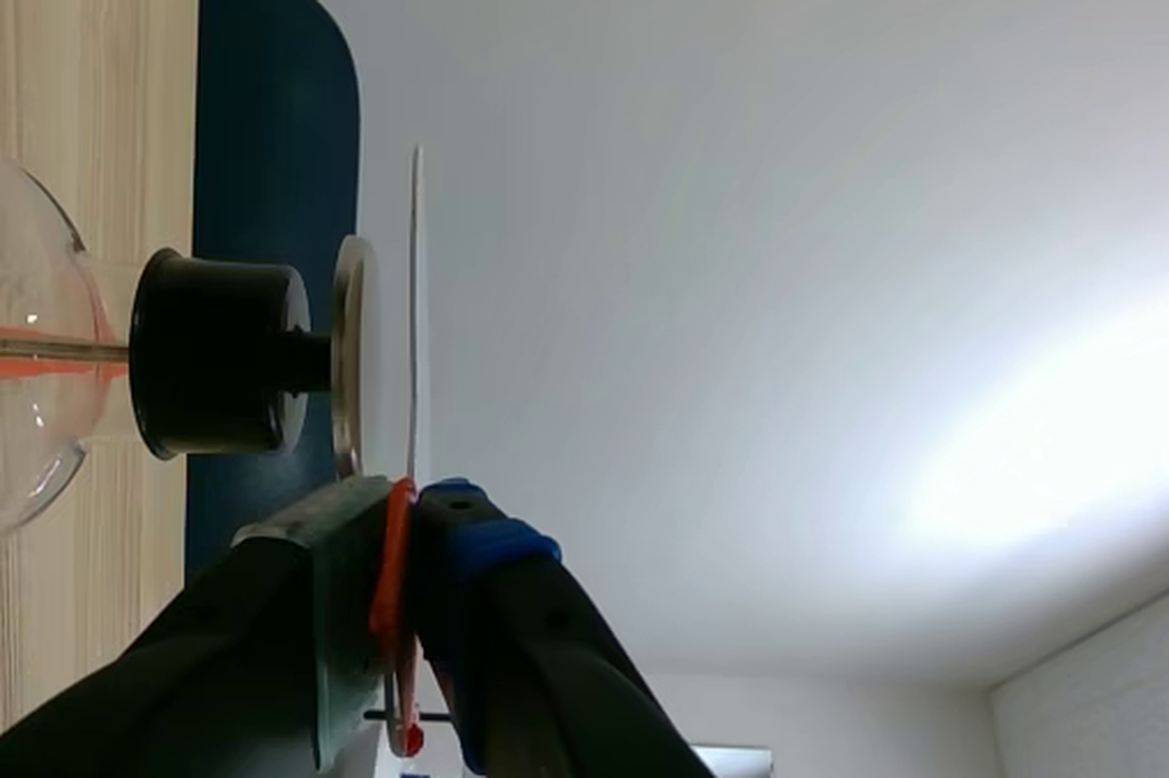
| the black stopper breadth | 3.4 cm |
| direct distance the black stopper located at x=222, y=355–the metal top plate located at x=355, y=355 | 2.4 cm |
